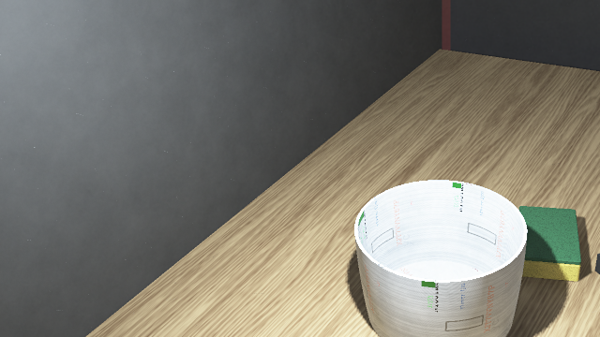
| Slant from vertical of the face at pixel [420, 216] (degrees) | 3° |
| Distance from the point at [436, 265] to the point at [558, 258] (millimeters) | 152 millimeters |
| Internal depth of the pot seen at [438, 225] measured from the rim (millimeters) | 122 millimeters |
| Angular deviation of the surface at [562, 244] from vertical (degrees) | 90° |
